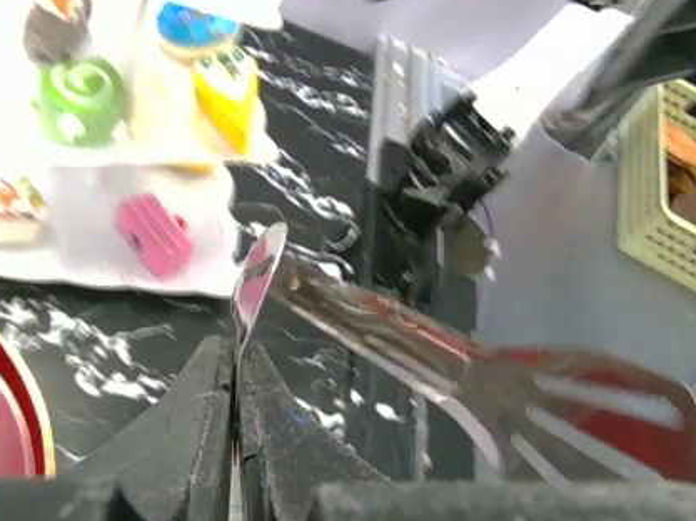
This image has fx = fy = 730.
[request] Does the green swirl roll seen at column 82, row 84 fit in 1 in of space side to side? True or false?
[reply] False.
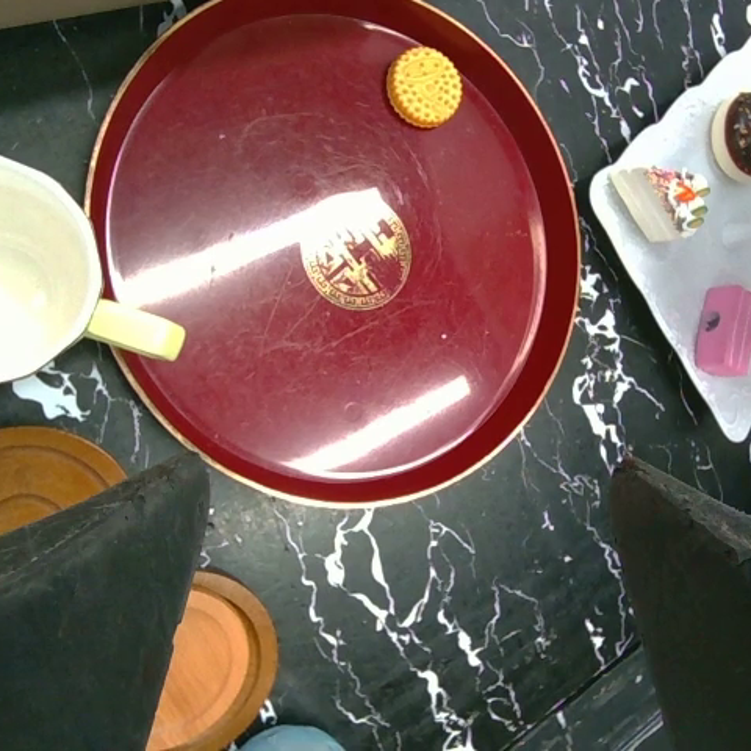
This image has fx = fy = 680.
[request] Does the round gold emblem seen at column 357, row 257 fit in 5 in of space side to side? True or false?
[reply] True.
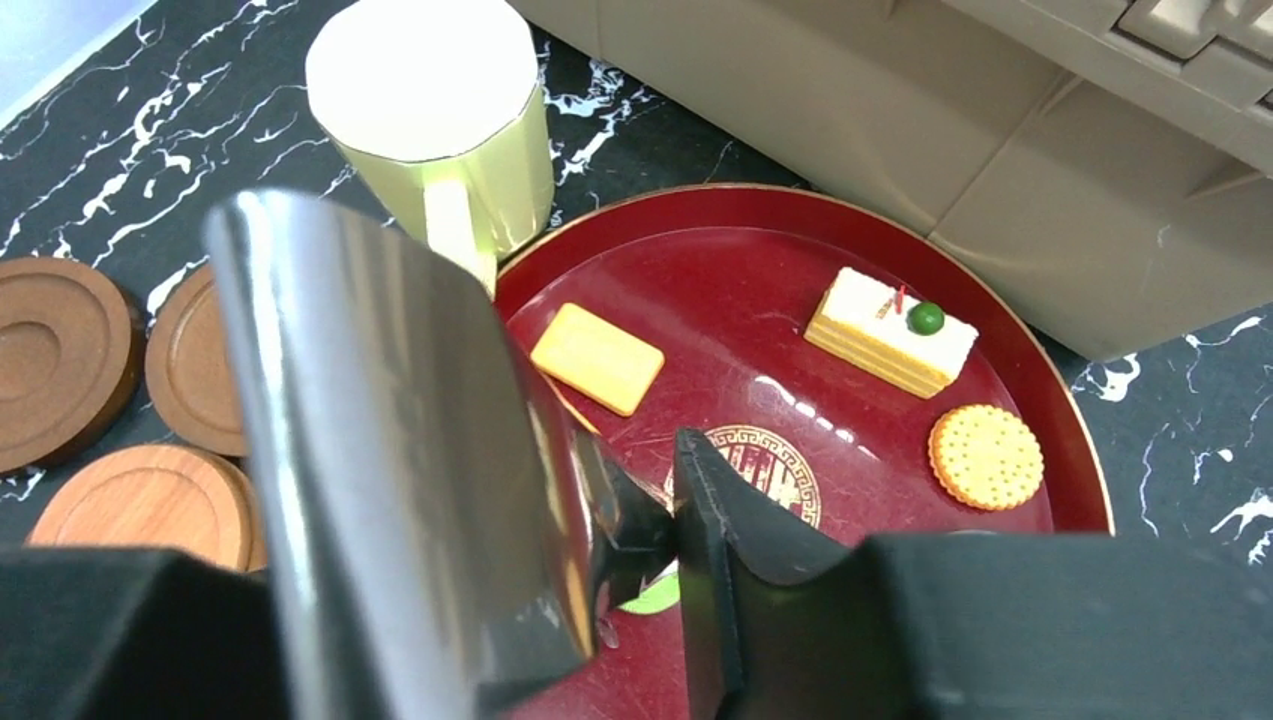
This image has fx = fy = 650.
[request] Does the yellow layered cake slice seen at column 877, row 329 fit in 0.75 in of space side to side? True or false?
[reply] False.
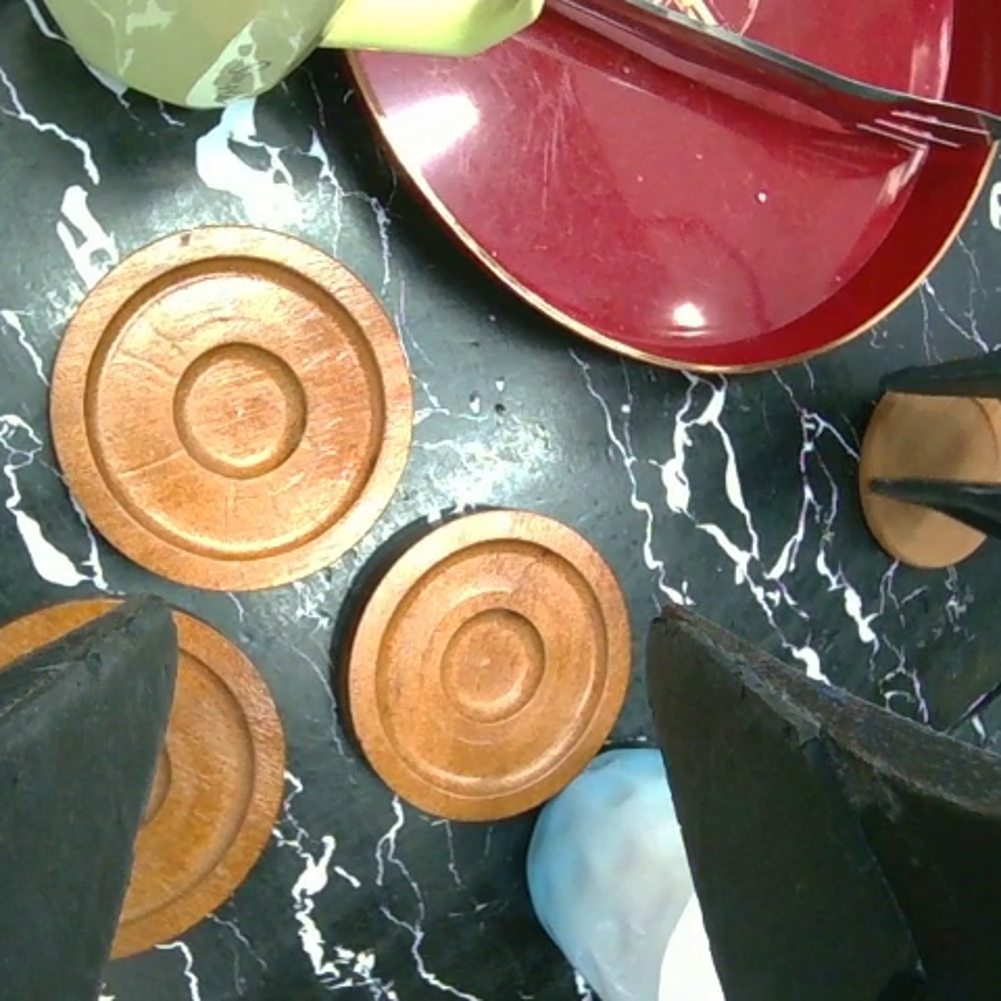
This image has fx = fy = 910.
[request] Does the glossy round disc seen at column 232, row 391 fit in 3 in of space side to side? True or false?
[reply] False.
